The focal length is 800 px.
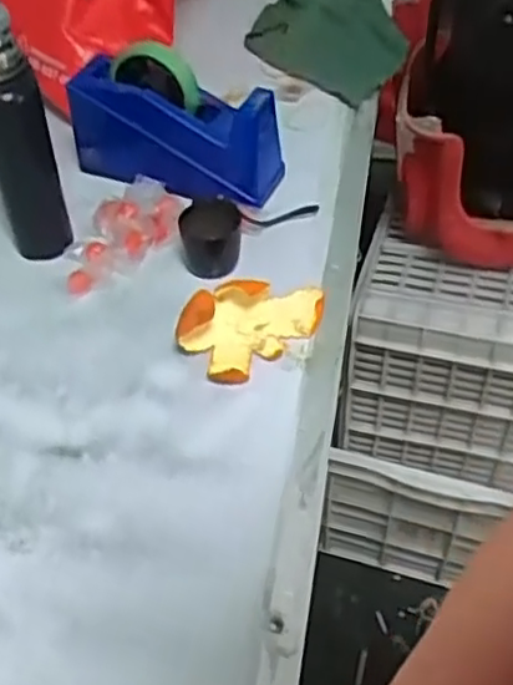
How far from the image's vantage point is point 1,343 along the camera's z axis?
670 mm

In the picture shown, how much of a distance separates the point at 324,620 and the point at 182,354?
0.620 metres

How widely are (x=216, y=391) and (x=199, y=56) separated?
752mm

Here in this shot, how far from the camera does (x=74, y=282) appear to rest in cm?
70.4

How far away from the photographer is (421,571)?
1165mm

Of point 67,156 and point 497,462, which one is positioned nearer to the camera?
point 67,156

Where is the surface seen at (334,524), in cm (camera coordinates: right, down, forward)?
(11.4, 26.9, 116.5)

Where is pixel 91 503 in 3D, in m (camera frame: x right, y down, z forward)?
(-0.117, 0.114, 0.550)

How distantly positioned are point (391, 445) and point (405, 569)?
255 mm

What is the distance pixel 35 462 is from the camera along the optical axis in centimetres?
57.2

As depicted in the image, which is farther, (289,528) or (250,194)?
(250,194)

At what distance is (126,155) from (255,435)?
1.128 feet

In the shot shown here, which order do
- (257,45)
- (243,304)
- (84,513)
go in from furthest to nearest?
(257,45)
(243,304)
(84,513)

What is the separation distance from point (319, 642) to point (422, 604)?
6.28 inches

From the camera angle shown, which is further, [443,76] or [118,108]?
[443,76]

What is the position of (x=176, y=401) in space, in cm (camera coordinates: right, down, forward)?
(-6.2, 4.6, 60.8)

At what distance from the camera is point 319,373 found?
24.59 inches

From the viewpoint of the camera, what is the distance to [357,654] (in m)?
1.094

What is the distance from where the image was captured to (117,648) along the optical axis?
47.5 cm

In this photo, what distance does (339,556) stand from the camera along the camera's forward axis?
3.875 ft

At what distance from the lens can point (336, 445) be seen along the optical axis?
3.461 feet

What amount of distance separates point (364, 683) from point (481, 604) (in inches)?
31.47

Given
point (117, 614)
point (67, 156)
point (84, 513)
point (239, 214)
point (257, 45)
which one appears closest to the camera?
point (117, 614)
